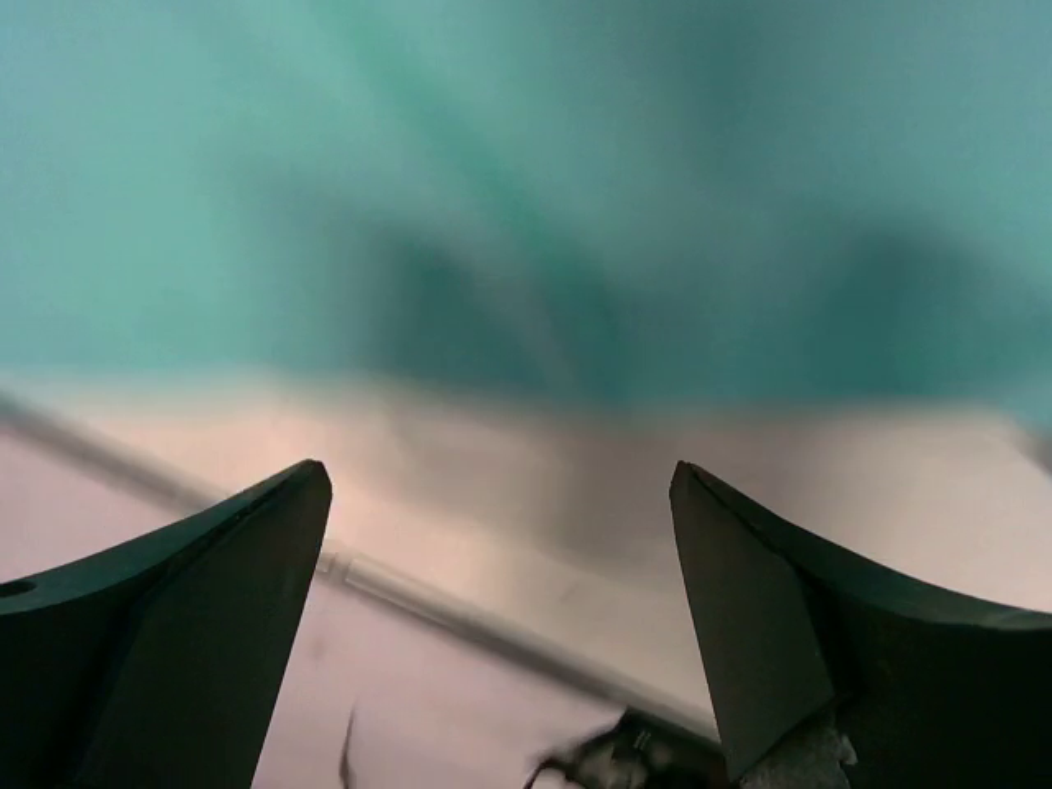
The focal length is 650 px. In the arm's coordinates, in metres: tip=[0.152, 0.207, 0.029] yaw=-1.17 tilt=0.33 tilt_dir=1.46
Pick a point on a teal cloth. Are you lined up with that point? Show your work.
Teal cloth: at (633, 206)
Where the gripper would land: (523, 421)
Error right in the picture ≈ 0.022 m
Error up in the picture ≈ 0.061 m
Picture right, in the arm's axes = (cos(yaw), sin(yaw)) = (cos(-1.17), sin(-1.17)) = (0.390, -0.921)
Picture up, in the arm's axes = (-sin(yaw), cos(yaw)) = (0.921, 0.390)
Move = error right × picture right + error up × picture up = 0.022 × (0.390, -0.921) + 0.061 × (0.921, 0.390) = (0.065, 0.004) m
Goal = tip + move = (0.152, 0.207) + (0.065, 0.004) = (0.217, 0.211) m
Length of the move = √(0.065² + 0.004²) = 0.065 m
Lined up (within 0.02 m)? 0.065 ≥ 0.02, so no
